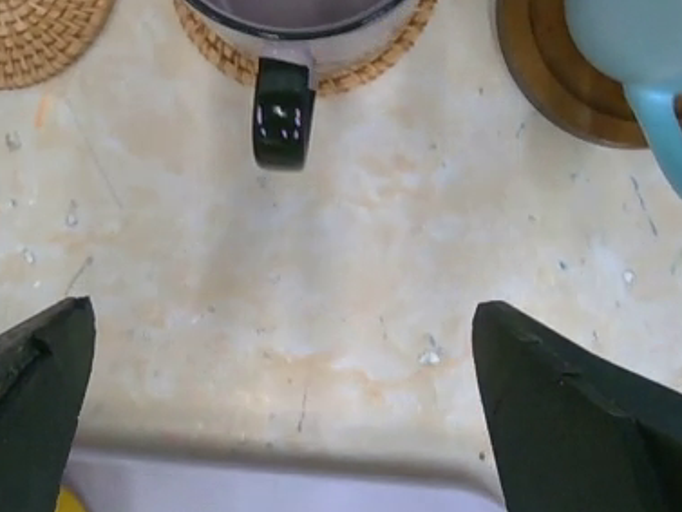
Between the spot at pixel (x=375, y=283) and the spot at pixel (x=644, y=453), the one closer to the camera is the spot at pixel (x=644, y=453).
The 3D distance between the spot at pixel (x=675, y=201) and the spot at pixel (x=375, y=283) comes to 5 inches.
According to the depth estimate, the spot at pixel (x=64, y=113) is 11 inches from the camera.
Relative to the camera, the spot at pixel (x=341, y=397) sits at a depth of 11 inches.
